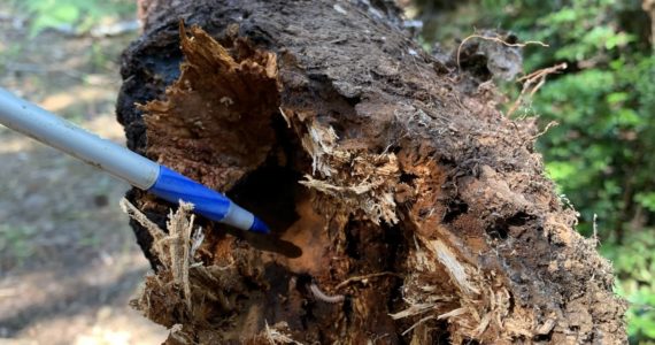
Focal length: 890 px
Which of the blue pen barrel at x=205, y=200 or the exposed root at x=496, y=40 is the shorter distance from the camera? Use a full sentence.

Of the blue pen barrel at x=205, y=200 and the exposed root at x=496, y=40, nearest the camera position is the blue pen barrel.

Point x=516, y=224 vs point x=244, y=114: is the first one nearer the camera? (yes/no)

Yes

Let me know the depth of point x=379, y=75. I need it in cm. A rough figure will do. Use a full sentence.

From where the picture was taken, point x=379, y=75 is about 26 centimeters away.

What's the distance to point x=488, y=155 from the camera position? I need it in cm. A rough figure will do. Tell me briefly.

The camera is separated from point x=488, y=155 by 25 centimeters.

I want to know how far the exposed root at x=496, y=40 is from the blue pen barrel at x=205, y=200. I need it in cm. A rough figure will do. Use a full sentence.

Going straight from the exposed root at x=496, y=40 to the blue pen barrel at x=205, y=200 covers 12 centimeters.

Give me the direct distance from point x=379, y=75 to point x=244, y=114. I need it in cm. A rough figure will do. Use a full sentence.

The real-world distance between point x=379, y=75 and point x=244, y=114 is approximately 5 centimeters.

